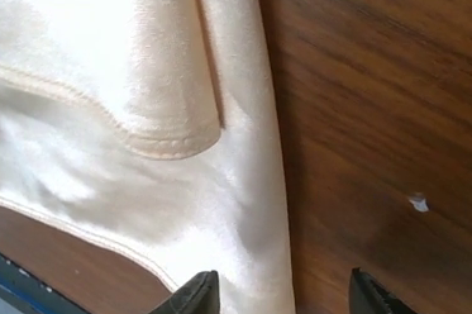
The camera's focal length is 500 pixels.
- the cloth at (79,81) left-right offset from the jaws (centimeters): 6.4 to the left
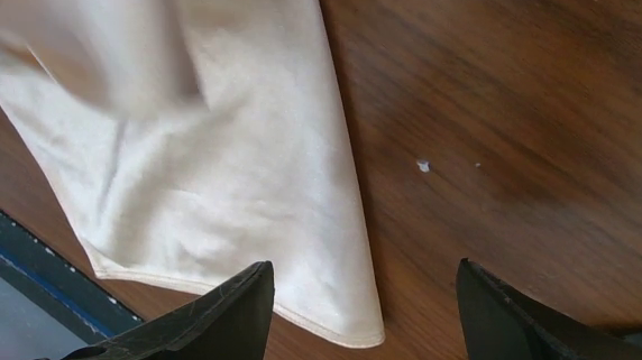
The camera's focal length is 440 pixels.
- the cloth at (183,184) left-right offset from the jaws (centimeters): 9.9 to the left
